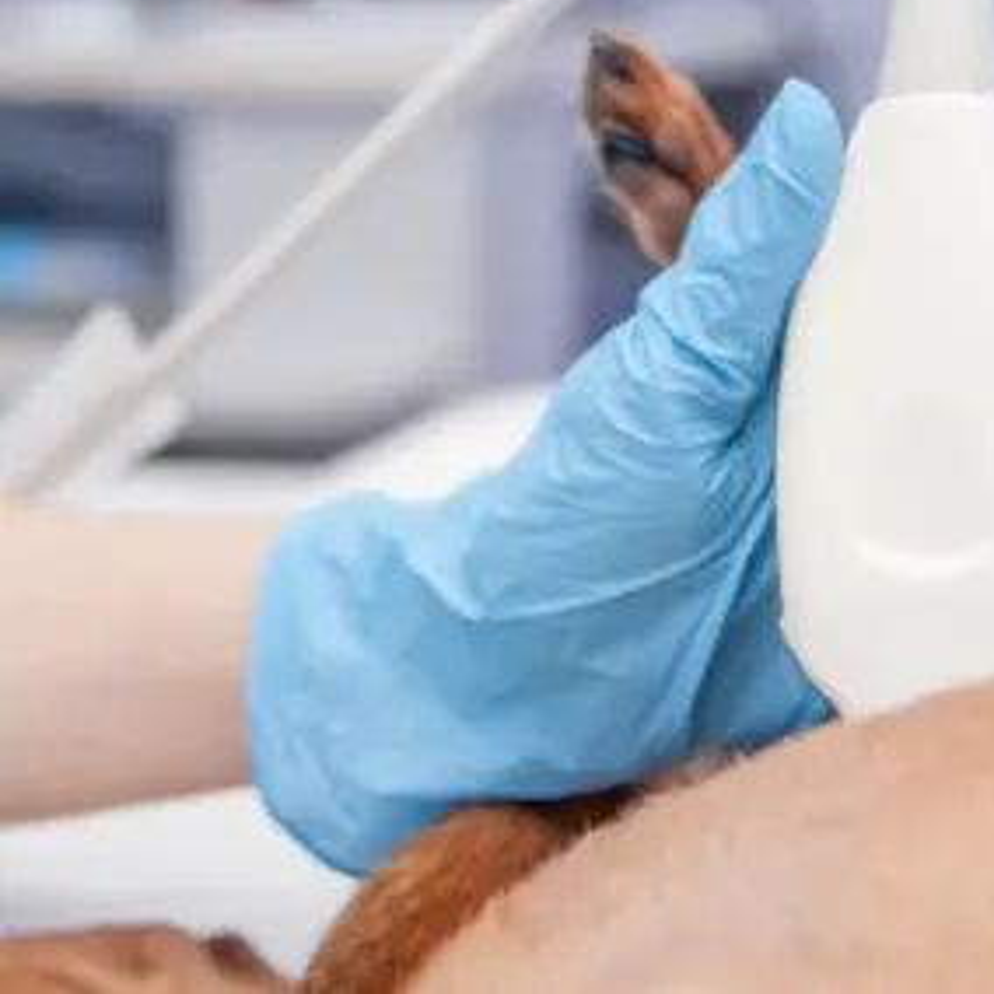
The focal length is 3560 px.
Operator: Determine the distance from point <740, 425> to the blue nitrile glove at pixel <649, 526>.
Robot: The blue nitrile glove at pixel <649, 526> lies at a distance from point <740, 425> of about 24mm.
Operator: Any idea how far the white probe handle at pixel <932, 418> is from point <463, 610>?
Robot: Between the white probe handle at pixel <932, 418> and point <463, 610>, the distance is 109mm.
Operator: Has the blue nitrile glove at pixel <649, 526> got more than 1000mm of space between it and the camera?
Robot: No
Operator: How far is point <740, 425> from where the picture was taken?
Robot: Looking through the camera, point <740, 425> is about 635mm away.
